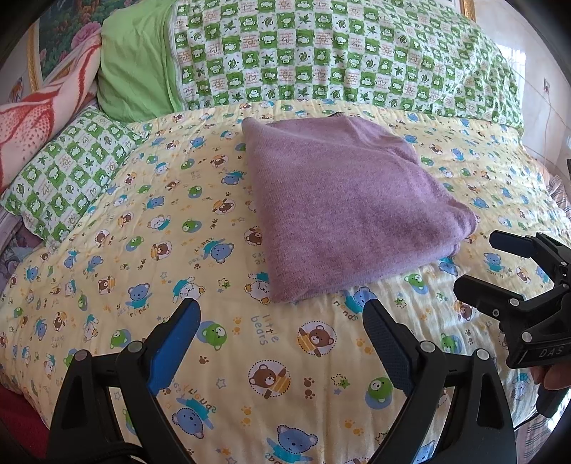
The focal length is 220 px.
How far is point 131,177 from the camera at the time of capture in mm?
346

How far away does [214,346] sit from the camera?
16.2 cm

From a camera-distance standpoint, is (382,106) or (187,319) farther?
(382,106)

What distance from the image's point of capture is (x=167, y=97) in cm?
41.3

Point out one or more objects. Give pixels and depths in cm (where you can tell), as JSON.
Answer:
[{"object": "red-and-pink patterned blanket", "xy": [39, 106]}, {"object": "bed", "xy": [107, 272], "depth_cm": 21.6}, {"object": "long green-and-white checked pillow", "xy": [338, 61], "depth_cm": 36.5}, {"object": "purple knit garment", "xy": [342, 202], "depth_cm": 19.1}, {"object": "smaller checked pillow", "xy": [68, 171]}]

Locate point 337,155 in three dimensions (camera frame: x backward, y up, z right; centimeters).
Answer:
(-22.5, 9.4, 6.2)

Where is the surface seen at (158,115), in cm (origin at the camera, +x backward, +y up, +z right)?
(-44.5, 32.6, -32.5)

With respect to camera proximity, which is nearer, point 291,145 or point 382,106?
point 291,145

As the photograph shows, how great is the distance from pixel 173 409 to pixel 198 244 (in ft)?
0.582

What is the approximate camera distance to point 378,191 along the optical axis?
0.633ft

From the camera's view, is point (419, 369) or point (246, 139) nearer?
point (419, 369)

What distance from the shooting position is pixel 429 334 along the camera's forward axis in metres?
0.153

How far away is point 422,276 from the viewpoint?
19.9 centimetres

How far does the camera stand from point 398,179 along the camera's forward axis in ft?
0.659

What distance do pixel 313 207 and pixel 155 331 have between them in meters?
0.156

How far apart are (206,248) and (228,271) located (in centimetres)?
4.2

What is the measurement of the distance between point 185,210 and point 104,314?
0.176 metres

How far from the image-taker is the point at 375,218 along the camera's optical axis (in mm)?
188
